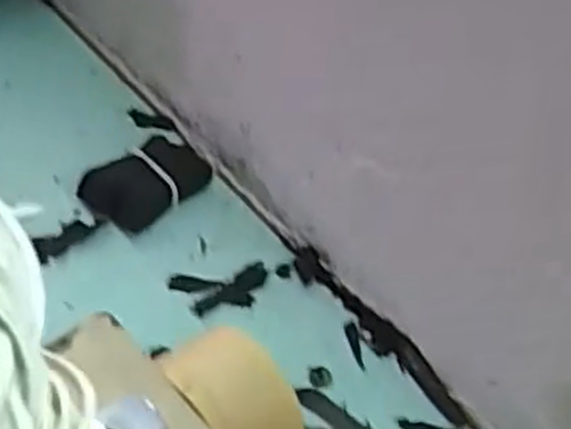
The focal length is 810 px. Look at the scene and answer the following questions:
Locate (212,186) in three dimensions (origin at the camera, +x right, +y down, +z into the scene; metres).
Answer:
(-0.049, -0.019, 0.549)

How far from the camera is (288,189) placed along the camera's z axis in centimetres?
51.9

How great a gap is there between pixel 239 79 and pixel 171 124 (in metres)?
0.080

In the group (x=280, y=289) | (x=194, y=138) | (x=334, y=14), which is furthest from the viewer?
(x=194, y=138)

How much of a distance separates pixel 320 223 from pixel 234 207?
67 millimetres

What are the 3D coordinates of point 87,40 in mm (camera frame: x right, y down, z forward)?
(-145, -127, 603)

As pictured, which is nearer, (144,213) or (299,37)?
(299,37)

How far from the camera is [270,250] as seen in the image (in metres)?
0.531

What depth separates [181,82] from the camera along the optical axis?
0.548m

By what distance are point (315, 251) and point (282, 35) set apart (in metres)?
0.143

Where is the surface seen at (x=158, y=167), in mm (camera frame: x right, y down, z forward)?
(-80, -30, 521)

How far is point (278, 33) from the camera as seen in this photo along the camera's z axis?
45.7 cm

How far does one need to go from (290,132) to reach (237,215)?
0.258ft

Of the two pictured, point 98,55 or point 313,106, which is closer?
point 313,106

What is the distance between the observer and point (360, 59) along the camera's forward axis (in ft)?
1.406

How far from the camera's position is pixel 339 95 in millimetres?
454

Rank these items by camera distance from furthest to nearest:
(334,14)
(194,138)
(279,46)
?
(194,138)
(279,46)
(334,14)

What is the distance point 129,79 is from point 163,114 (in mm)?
42

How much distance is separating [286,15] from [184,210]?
0.512ft

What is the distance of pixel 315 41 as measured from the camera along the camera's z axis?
0.440m

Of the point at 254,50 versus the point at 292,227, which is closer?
the point at 254,50

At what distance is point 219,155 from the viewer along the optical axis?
559 mm

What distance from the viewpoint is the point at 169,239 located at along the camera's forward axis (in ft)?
1.709
